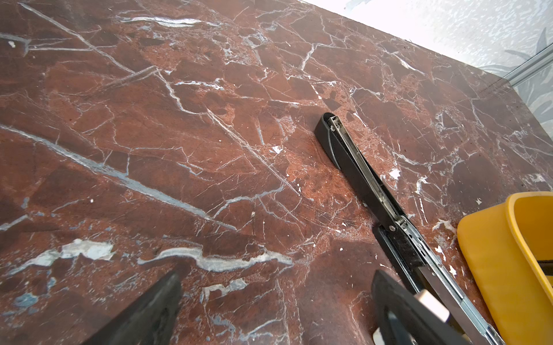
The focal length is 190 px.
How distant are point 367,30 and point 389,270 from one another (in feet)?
1.549

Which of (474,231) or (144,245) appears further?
(474,231)

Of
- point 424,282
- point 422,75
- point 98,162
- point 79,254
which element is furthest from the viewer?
point 422,75

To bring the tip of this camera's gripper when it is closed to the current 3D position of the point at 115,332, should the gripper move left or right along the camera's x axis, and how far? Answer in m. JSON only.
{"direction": "left", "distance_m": 0.050}

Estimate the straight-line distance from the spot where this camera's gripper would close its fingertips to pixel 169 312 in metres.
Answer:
0.048

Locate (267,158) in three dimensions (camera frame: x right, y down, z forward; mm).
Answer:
(-9, -14, 222)

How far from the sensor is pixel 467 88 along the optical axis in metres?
0.471

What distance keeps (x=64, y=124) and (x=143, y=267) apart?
5.61 inches

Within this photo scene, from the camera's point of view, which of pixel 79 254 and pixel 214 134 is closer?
pixel 79 254

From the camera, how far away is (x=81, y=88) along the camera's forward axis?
19.3cm

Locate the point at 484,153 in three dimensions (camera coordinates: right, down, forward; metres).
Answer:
(0.395, -0.032, 0.367)

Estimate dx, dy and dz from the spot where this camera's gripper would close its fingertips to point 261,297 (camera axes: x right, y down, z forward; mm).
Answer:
(-11, 48, 70)

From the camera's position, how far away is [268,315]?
0.159 m

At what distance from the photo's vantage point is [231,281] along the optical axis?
162 millimetres

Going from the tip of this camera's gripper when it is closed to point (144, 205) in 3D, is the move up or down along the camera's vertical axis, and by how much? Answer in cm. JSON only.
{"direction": "up", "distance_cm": 2.4}

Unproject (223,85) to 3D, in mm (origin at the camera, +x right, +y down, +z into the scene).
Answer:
(-66, -103, 249)

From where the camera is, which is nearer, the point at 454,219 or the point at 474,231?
the point at 474,231

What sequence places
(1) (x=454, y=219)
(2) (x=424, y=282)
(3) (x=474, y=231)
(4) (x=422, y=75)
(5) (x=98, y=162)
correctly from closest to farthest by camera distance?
(5) (x=98, y=162) → (2) (x=424, y=282) → (3) (x=474, y=231) → (1) (x=454, y=219) → (4) (x=422, y=75)

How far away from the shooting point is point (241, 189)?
0.650ft

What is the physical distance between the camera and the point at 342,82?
32.9 centimetres

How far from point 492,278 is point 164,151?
372 millimetres

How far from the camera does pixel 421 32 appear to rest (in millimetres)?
505

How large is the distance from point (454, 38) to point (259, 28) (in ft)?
1.839

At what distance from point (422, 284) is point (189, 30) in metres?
0.407

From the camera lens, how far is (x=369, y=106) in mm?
322

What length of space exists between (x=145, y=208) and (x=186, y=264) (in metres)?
0.057

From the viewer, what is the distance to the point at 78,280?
0.136 m
